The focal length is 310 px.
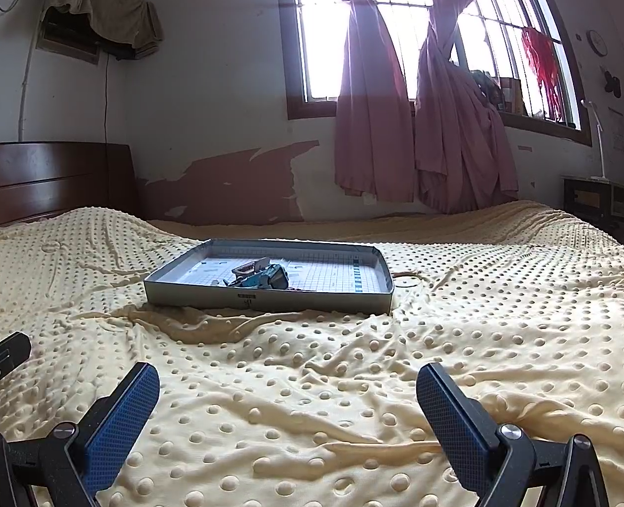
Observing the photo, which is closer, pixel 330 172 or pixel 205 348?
pixel 205 348

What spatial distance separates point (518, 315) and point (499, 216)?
94.5 centimetres

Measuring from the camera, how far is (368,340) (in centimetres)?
28.9

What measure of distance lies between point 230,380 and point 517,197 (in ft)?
4.903

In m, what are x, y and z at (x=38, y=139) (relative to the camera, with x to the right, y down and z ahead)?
(-1.060, -0.492, 0.781)

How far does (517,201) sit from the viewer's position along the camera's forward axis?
1220mm

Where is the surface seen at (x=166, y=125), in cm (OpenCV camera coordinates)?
(-73.8, -68.7, 136.9)

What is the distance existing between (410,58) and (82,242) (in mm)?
1558

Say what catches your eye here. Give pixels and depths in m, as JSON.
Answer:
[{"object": "grey metal tray", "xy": [194, 297], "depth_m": 0.387}, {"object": "teal box", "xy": [271, 278], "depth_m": 0.380}]

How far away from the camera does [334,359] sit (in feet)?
0.868

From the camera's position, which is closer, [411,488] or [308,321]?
[411,488]

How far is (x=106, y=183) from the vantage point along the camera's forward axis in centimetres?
116.4

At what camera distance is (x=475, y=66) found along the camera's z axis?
4.001 ft

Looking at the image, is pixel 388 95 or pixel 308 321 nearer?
pixel 308 321

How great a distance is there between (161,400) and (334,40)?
162.4cm

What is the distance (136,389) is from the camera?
83 millimetres

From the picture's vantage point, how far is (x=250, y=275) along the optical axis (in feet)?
1.446

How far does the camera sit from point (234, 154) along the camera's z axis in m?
1.393
